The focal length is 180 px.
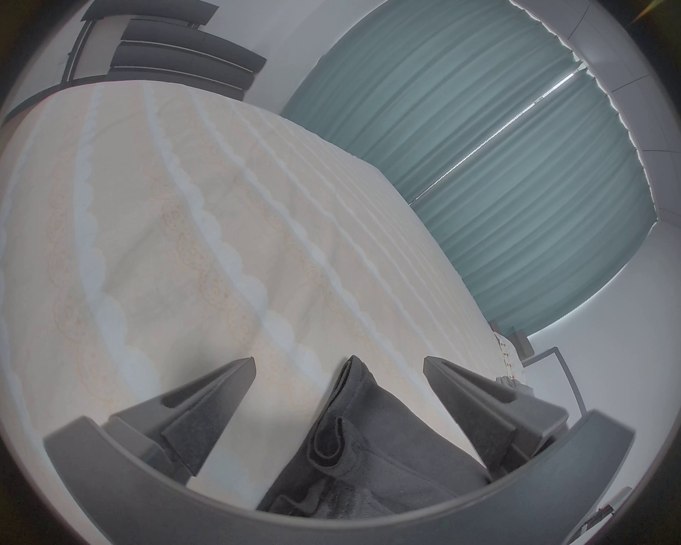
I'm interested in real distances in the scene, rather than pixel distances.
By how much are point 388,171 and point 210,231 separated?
1562 millimetres

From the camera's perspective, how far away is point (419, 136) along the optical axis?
1.169 meters

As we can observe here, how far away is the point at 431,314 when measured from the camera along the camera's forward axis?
309 mm

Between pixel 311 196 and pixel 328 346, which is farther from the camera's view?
pixel 311 196

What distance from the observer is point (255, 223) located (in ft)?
0.471

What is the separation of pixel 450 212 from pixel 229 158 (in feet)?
4.979

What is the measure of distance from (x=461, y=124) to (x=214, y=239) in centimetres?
172.4

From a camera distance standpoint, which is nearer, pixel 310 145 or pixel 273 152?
pixel 273 152

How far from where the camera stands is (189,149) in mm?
128

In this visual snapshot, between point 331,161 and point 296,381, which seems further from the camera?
point 331,161

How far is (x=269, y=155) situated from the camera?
225 millimetres

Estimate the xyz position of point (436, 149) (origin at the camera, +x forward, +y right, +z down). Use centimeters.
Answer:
(115.0, 74.3, -94.1)

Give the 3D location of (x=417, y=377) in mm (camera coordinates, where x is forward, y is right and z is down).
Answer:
(188, 91, 123)

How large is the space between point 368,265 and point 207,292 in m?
0.186

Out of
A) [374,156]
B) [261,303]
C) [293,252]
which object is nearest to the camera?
[261,303]

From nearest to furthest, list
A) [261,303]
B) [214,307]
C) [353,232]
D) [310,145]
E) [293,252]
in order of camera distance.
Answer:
[214,307] < [261,303] < [293,252] < [353,232] < [310,145]

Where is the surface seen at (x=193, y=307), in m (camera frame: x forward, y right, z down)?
(0.082, -0.078, 0.019)

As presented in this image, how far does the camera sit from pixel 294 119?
156.0 centimetres

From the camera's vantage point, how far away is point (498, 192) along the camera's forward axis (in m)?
1.045

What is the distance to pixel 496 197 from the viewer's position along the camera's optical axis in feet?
3.493

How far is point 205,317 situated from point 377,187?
0.697m

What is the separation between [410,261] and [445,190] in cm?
123.0

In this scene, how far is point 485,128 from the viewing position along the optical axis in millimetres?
918
